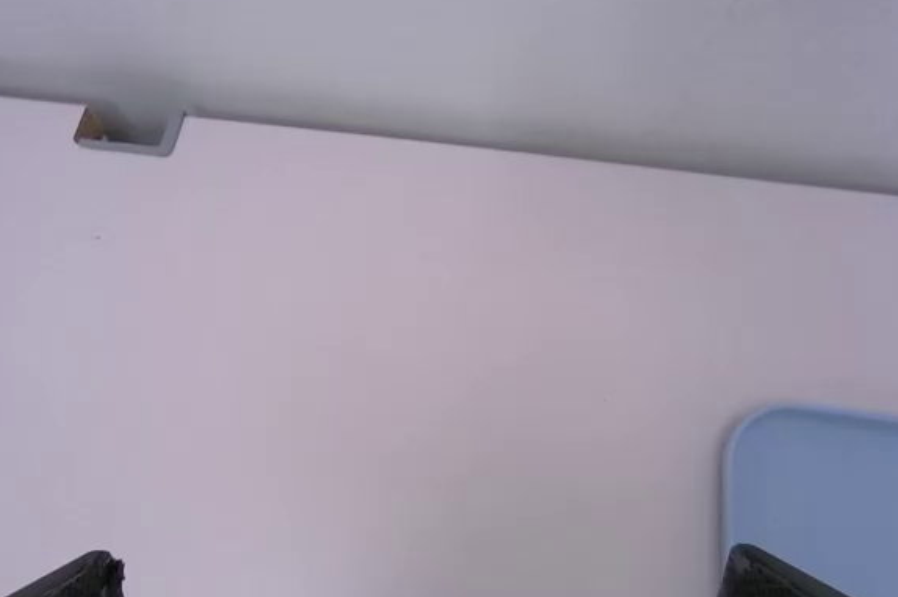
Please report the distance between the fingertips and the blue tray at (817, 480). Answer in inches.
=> 11.0 inches
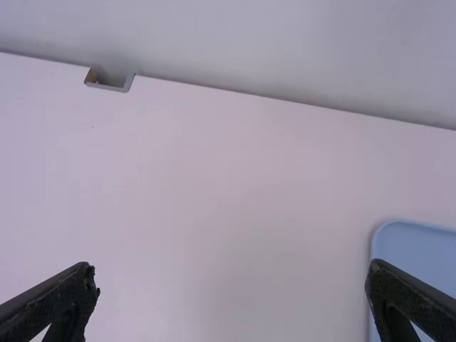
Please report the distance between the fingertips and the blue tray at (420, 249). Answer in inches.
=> 11.8 inches
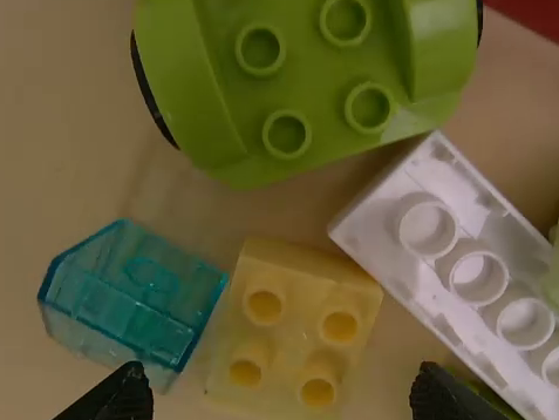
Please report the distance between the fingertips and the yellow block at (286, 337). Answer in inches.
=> 0.5 inches
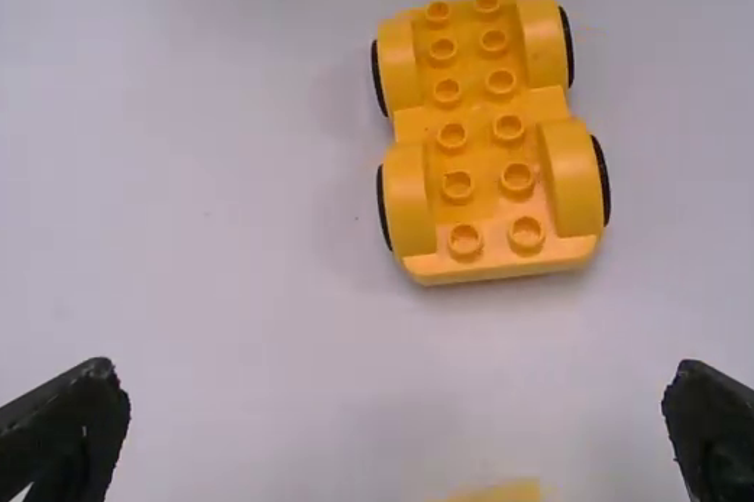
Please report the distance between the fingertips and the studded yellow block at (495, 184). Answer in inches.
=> 2.8 inches
